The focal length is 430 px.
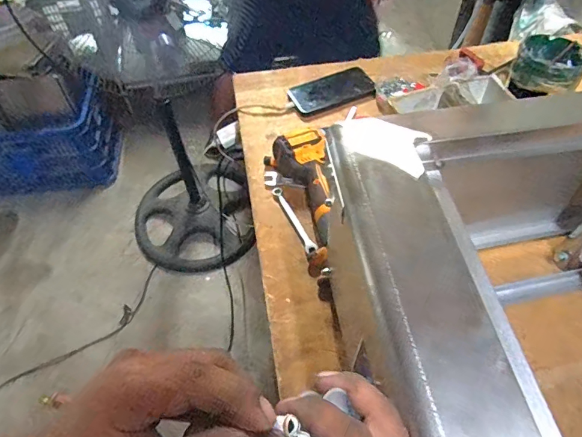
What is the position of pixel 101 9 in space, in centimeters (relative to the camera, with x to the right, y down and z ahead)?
(-76.4, -84.6, 179.5)

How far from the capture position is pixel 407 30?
2328mm

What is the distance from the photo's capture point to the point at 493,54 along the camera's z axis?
89.6cm

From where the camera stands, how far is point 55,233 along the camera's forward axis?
5.461 ft

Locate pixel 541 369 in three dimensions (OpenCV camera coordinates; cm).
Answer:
(31.4, 18.8, 52.3)

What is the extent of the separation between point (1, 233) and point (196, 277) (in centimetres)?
78.6

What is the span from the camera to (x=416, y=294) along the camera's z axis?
29.4 centimetres

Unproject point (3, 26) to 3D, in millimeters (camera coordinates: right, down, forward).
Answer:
(-905, -605, 1418)

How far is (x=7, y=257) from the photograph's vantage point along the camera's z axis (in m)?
1.630

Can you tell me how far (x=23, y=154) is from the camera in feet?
5.447

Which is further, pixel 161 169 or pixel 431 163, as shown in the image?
pixel 161 169

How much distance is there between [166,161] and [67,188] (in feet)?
1.303

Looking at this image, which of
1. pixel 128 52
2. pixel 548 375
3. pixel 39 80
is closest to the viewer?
pixel 548 375

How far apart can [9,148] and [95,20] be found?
0.624 metres

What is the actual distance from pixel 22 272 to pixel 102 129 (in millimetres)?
595

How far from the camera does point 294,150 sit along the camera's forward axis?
0.685 m

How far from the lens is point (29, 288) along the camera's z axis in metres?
1.555

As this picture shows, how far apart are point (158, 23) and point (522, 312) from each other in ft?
6.099

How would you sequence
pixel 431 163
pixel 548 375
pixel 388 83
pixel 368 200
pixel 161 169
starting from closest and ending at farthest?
pixel 368 200, pixel 431 163, pixel 548 375, pixel 388 83, pixel 161 169

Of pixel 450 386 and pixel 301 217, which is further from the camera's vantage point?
pixel 301 217

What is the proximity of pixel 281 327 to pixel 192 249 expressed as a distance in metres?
1.063

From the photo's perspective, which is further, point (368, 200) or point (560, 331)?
point (560, 331)

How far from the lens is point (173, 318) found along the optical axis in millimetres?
1537
